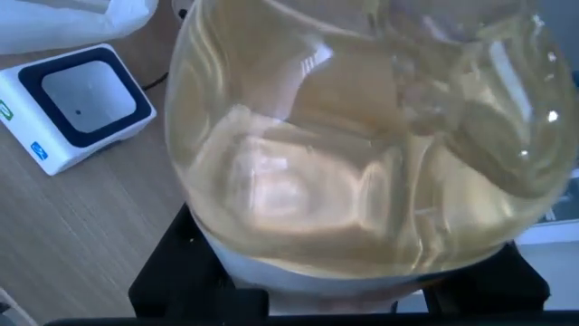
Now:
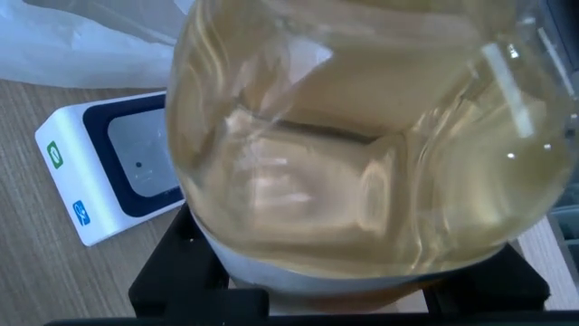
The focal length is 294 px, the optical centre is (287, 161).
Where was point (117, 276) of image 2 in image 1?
[81, 196]
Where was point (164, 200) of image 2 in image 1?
[103, 133]
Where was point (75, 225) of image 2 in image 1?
[36, 160]
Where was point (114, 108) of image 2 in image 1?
[43, 67]
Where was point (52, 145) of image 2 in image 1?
[0, 102]
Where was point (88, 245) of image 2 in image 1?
[51, 175]
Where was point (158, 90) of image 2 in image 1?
[78, 48]
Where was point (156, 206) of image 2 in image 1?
[98, 138]
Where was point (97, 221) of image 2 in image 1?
[53, 155]
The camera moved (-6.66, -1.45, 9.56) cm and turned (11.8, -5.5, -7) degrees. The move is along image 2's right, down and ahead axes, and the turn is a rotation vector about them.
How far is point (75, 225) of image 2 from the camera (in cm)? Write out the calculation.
Match in image 1: (36, 160)
Lens distortion: small
Without the rotation = (36, 160) rotated by (-11.8, 5.5, 7) degrees = (77, 192)
Disparity in y = 192 - 225 = -33 px
Pixels from centre = 192 - 161 = 31 px
Depth = (focal length × move down - pixels from centre × move ahead) / disparity = (294 × (-1.45) - 31 × 9.56) / (-33) = (-426.3 - 296.36) / (-33) = -722.66 / (-33) = 21.9 cm
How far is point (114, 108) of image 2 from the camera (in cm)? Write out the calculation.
Match in image 1: (43, 67)
Lens distortion: small
Without the rotation = (43, 67) rotated by (-11.8, 5.5, 7) degrees = (105, 111)
Disparity in x = 105 - 114 = -9 px, too small to triangulate
Estimated depth ≈ 21.9 cm
